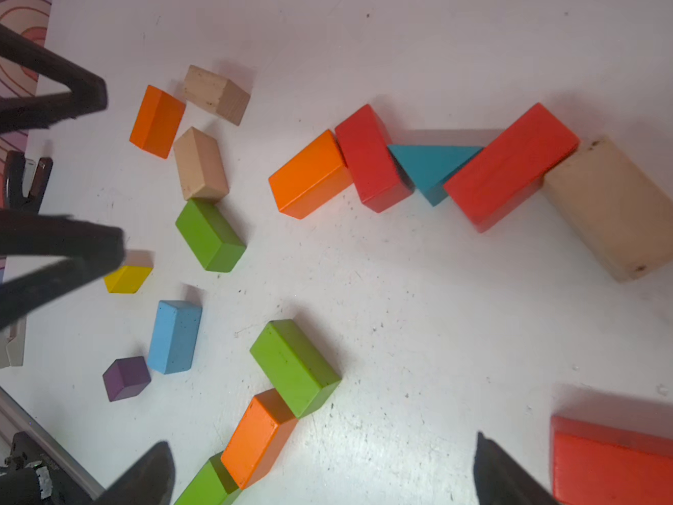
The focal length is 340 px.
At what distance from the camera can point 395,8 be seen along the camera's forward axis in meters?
0.272

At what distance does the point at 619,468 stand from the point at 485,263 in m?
0.109

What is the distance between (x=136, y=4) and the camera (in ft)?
1.512

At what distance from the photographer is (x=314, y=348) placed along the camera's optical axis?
0.851 ft

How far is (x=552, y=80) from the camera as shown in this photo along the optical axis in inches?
8.40

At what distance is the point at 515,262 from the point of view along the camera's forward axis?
0.681 ft

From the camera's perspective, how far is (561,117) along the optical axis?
20.8cm

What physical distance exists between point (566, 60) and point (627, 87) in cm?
3.6

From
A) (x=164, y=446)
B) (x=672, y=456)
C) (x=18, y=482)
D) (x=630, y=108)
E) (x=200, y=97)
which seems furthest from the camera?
(x=18, y=482)

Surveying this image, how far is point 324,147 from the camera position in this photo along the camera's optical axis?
24.6 cm

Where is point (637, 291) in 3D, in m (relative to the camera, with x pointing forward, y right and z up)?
(0.179, 0.154, -0.019)

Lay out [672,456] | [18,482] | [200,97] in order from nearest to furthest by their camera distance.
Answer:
[672,456] → [200,97] → [18,482]

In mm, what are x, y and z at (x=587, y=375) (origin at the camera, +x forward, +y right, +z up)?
(183, 132, -61)

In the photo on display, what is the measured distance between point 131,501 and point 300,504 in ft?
0.745

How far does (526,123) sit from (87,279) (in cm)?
21.5

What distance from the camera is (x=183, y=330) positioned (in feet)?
1.019

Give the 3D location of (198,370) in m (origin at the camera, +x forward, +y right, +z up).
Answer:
(0.319, -0.132, -0.105)

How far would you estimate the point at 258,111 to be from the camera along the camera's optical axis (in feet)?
1.075

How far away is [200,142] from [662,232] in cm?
33.7

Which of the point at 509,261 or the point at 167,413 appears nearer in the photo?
the point at 509,261

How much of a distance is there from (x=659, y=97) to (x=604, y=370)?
0.138 meters

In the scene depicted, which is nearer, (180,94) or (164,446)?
(164,446)

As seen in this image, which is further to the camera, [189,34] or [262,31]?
[189,34]
